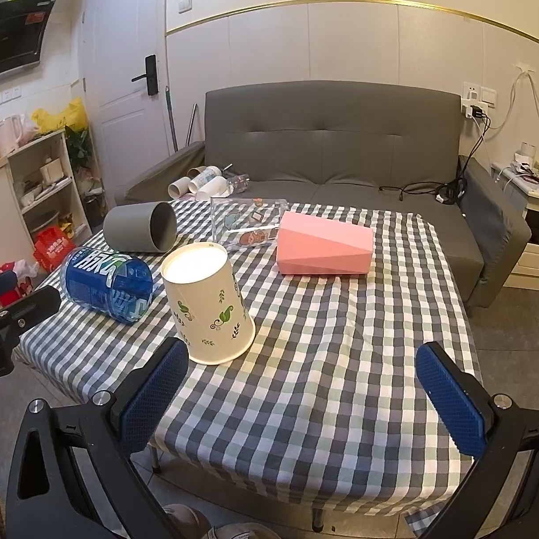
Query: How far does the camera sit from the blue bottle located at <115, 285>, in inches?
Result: around 8.3in
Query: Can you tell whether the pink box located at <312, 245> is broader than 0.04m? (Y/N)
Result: Y
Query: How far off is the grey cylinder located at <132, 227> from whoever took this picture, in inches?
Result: around 12.2in
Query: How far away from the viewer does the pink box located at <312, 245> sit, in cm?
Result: around 26.9cm
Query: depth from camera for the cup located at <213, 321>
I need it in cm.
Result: around 18.9cm
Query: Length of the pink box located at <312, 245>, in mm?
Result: around 94mm
